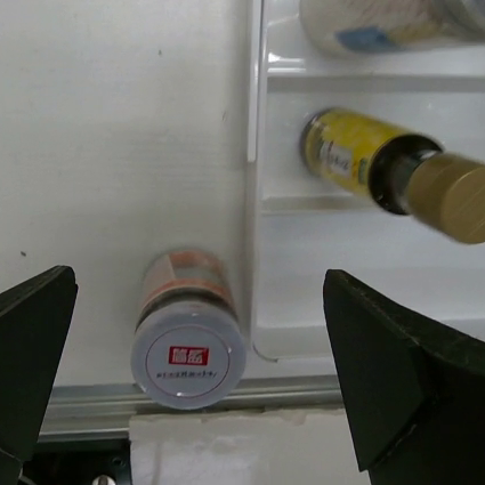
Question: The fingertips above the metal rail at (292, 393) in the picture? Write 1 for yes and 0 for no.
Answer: 1

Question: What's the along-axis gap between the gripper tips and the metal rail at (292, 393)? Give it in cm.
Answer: 4.5

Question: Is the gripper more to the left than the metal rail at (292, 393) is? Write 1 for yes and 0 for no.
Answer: 1

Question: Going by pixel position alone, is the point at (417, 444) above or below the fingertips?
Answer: below

